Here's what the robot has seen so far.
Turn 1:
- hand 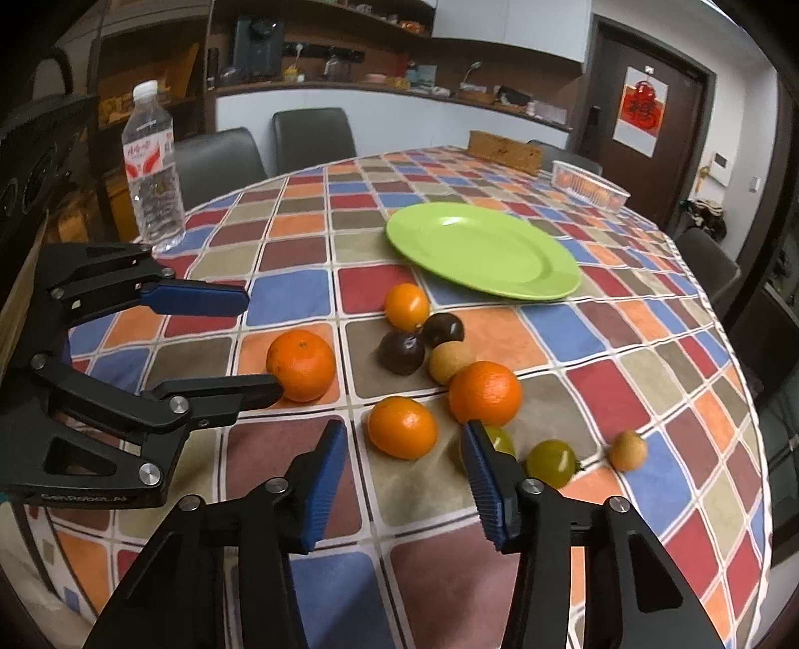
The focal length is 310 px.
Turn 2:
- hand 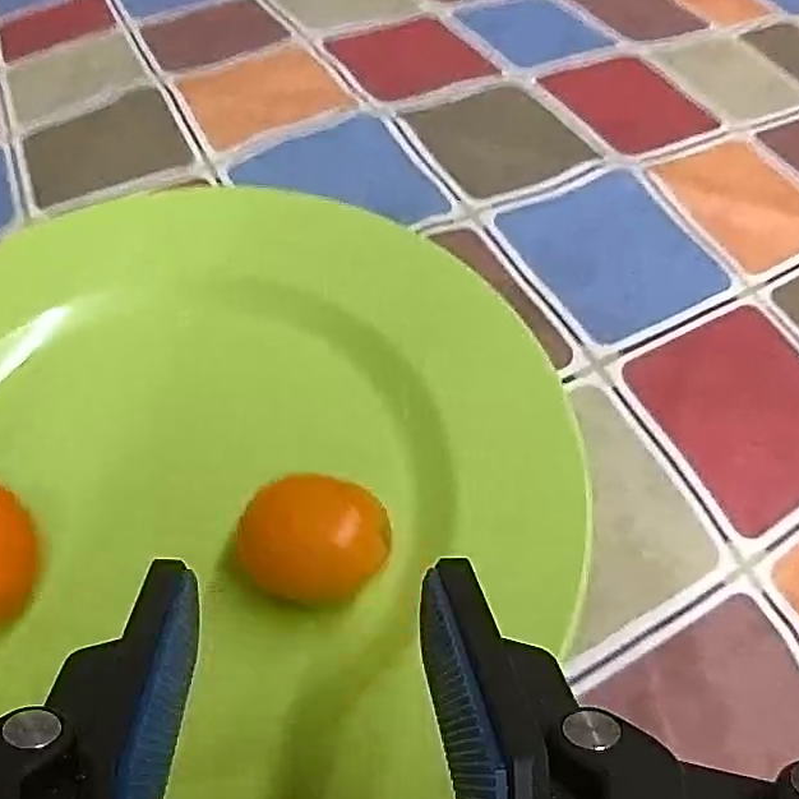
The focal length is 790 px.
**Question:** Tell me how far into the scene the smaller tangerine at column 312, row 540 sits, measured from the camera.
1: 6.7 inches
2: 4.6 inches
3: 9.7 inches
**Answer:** 1

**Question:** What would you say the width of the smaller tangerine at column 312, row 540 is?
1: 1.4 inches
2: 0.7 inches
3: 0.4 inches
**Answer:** 1

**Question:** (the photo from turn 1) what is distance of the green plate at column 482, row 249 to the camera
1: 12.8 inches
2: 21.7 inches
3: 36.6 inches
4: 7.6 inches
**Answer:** 1

